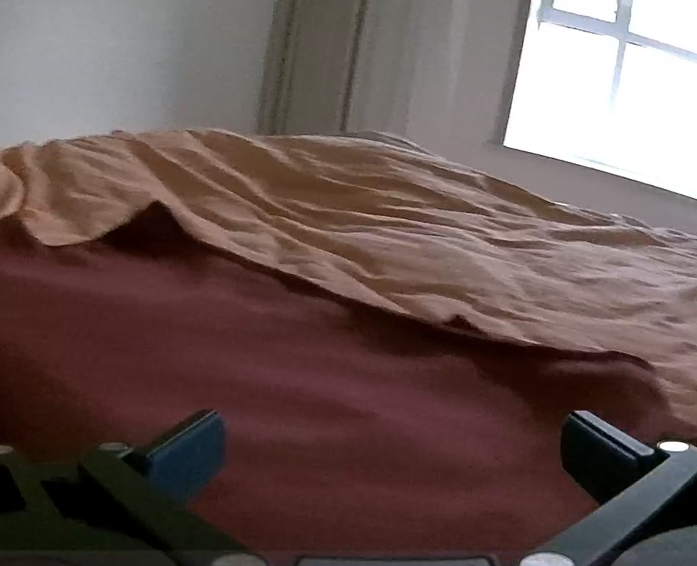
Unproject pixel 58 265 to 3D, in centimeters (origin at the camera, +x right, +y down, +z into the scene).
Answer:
(-18.9, -1.1, 30.3)

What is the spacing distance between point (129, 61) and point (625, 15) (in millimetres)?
2893

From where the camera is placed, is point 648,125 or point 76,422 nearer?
point 76,422

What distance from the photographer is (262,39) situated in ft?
8.95

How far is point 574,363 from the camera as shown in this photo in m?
0.29

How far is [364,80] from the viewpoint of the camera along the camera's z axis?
2.72 metres

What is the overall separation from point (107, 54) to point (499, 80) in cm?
192.3

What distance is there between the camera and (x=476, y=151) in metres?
2.64

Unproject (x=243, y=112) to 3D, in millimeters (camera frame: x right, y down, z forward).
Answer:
(-603, -961, 2820)

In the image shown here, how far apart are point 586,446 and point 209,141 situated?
763 millimetres

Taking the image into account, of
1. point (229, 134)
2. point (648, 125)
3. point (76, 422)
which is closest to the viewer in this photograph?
point (76, 422)

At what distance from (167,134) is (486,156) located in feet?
7.11

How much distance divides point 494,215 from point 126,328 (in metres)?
0.56

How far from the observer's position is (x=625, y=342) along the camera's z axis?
0.38 meters

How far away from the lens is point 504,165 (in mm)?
2606

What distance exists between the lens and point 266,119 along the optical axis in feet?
9.74

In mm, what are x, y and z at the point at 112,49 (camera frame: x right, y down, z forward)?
(-983, -944, 1841)

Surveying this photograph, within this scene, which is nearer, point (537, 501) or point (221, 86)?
point (537, 501)

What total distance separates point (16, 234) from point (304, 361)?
23.0 centimetres

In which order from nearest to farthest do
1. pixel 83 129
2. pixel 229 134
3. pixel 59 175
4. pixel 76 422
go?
pixel 76 422
pixel 59 175
pixel 229 134
pixel 83 129

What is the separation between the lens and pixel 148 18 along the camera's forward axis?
1.95m

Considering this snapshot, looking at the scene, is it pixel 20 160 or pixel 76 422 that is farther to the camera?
pixel 20 160

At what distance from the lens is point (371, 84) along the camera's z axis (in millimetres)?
2720
